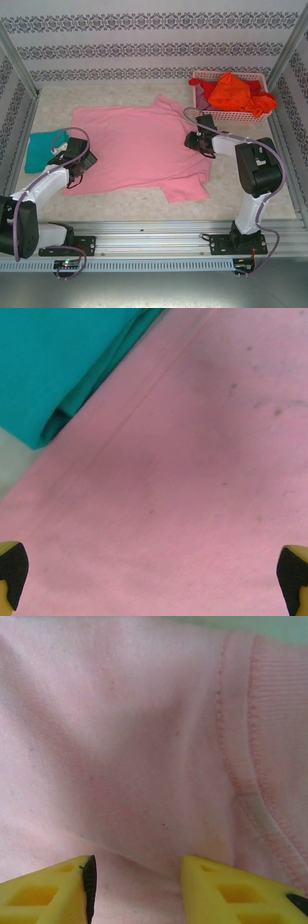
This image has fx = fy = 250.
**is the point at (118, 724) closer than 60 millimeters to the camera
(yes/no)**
No.

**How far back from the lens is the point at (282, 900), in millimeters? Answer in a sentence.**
The camera is 62 millimeters from the point at (282, 900).

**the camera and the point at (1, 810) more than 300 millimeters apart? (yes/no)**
No.

